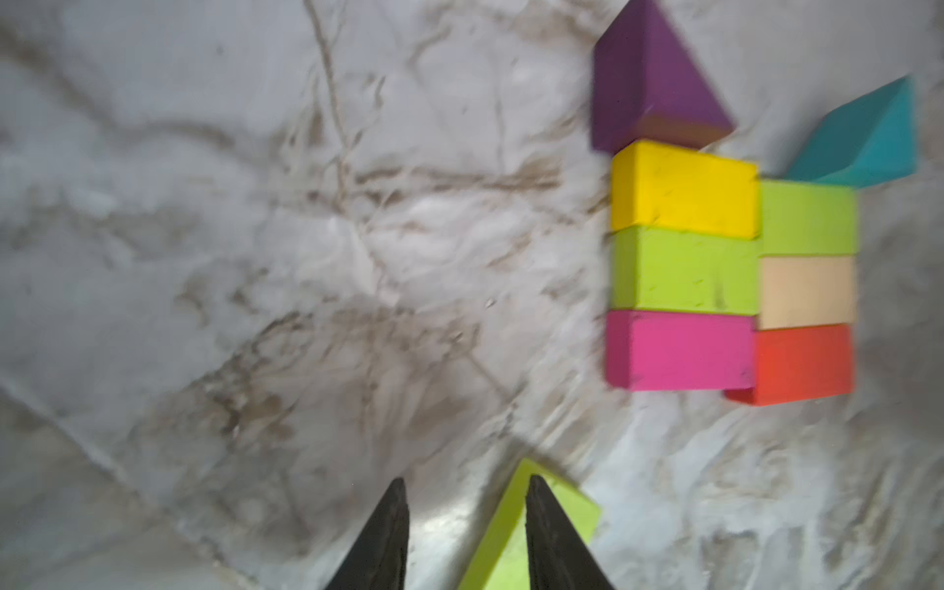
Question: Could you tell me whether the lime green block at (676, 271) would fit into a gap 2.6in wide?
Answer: yep

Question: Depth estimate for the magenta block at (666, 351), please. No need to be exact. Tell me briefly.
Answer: Around 5in.

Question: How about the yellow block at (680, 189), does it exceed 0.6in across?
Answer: yep

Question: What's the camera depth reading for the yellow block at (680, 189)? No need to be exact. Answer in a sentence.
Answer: I'd say 5in.

